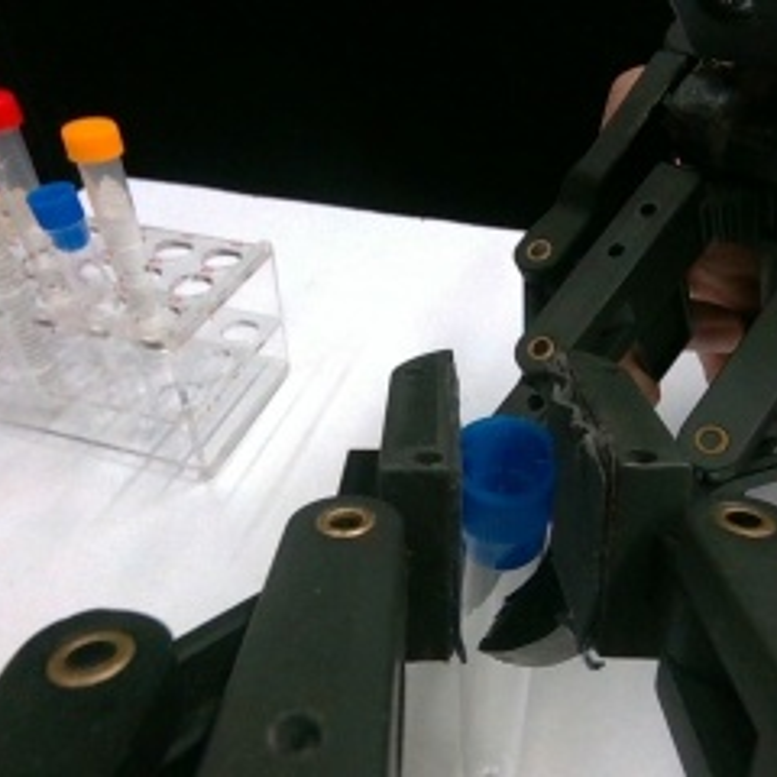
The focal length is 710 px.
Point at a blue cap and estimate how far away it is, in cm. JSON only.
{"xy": [506, 445], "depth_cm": 9.5}
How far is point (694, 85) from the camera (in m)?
0.14
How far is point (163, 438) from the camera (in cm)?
31.0
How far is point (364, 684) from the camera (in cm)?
5.2
